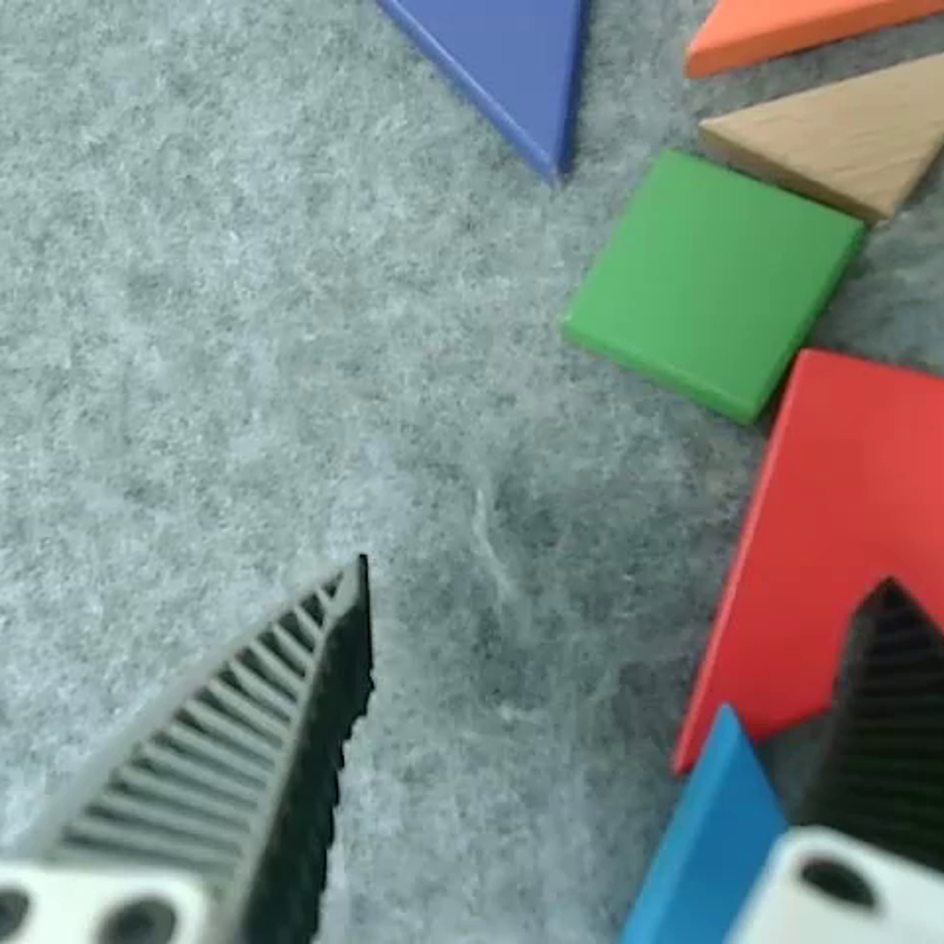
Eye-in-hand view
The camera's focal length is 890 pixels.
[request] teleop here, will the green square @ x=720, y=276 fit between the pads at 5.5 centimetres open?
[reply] Yes
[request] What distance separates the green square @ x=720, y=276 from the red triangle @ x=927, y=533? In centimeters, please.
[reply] Approximately 4.9 centimetres
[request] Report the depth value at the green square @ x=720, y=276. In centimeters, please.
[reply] Approximately 14.1 centimetres
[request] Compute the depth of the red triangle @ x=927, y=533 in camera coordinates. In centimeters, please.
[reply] Approximately 12.7 centimetres
